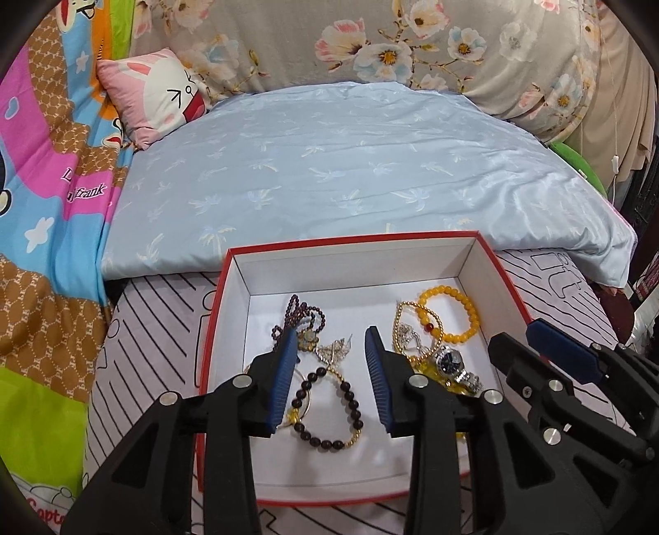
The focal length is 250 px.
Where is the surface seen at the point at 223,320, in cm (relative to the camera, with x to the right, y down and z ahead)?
(-7.7, 3.9, 17.1)

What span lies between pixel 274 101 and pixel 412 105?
43.5 cm

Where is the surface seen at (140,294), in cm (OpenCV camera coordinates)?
(-22.8, 3.3, 24.2)

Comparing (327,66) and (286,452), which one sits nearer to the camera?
(286,452)

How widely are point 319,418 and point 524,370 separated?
0.471 ft

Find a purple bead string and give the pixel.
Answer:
(305, 311)

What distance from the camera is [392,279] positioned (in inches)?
9.58

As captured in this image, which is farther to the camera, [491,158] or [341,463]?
[491,158]

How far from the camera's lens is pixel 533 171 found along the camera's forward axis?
1.335ft

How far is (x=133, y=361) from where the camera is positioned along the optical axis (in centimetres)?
18.6

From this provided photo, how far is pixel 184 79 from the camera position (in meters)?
0.553

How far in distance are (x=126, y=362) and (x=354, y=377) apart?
0.750 ft

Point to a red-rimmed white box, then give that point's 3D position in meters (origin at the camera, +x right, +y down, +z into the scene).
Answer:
(237, 264), at (-0.080, -0.003, 0.210)

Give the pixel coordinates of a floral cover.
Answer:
(412,45)

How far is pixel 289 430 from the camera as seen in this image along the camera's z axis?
0.159 m

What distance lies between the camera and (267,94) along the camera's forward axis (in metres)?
0.703

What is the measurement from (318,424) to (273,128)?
545 millimetres

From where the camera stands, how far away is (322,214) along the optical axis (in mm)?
274

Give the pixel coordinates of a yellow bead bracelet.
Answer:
[466,313]

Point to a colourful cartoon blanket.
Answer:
(50, 206)

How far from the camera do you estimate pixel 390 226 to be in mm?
257

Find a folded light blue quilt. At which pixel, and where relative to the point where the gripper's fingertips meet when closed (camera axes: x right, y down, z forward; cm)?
(350, 165), offset (3.1, -18.6, 22.2)

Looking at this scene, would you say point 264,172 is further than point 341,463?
Yes
